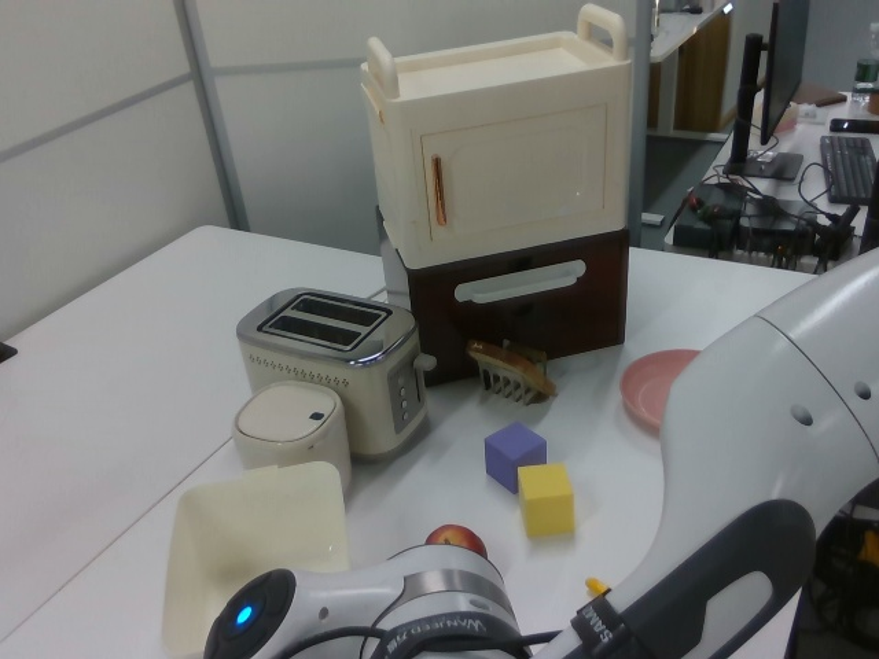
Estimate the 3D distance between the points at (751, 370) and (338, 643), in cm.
27.0
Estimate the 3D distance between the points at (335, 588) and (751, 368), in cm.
25.9
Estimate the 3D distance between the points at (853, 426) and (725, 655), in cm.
12.9
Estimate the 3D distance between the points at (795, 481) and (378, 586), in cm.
23.2
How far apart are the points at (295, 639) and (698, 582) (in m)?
0.214
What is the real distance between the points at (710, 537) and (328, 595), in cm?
21.1
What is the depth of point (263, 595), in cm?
47.8
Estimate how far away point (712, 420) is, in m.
0.432
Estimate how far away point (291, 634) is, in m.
0.452
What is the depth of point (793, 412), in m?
0.418
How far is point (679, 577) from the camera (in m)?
0.392
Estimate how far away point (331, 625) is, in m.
0.465
